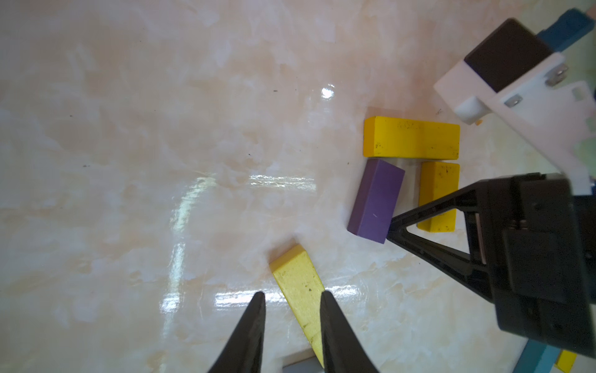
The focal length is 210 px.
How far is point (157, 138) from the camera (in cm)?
13.5
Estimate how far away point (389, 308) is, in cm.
19.6
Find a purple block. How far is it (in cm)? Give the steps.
Location: (377, 195)
Edge pixels: (365, 238), (387, 163)
Size in the image = sqrt((387 - 365)^2 + (238 - 163)^2) = 78 px
Real size: about 5.9 cm
Depth = focal length * real size / size in the image = 210 * 5.9 / 78 = 15.9 cm
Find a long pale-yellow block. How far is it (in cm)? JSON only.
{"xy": [292, 268], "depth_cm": 15.0}
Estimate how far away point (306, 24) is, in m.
0.158
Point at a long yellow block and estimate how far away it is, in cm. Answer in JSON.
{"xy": [396, 137], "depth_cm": 16.8}
